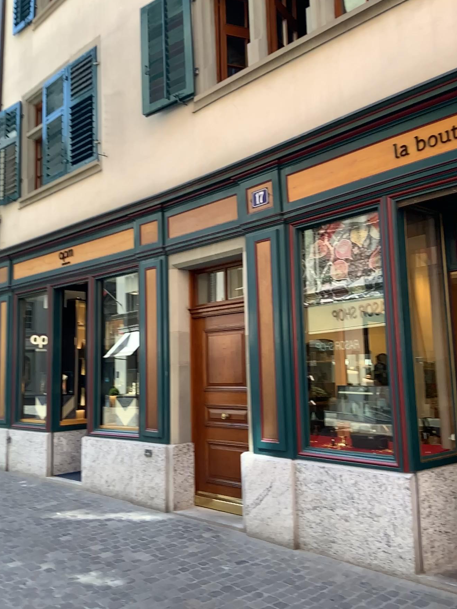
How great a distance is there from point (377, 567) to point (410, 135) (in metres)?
3.23

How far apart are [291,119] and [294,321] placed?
1.81 meters

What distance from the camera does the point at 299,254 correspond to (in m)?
5.00

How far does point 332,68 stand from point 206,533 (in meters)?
4.23

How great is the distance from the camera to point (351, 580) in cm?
395

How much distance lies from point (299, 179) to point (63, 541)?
3.77 meters

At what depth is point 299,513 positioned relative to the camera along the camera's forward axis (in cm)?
467

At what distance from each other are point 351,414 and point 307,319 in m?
0.92

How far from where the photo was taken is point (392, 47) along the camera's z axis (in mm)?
4325

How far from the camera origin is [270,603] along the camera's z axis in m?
3.63

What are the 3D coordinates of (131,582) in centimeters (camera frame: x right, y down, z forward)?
(-70, 200, 396)

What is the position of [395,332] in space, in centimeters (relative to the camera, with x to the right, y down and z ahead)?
(127, 21, 422)

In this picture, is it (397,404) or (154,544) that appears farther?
(154,544)

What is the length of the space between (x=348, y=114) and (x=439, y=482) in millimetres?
2997

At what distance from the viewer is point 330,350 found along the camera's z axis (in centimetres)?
492

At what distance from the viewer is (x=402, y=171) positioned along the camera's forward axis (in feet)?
13.8

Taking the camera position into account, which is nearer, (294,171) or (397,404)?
(397,404)

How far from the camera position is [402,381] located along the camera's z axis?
4186 millimetres

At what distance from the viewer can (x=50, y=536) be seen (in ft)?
16.1

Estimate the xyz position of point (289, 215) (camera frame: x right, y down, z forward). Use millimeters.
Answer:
(544, -798, 4971)
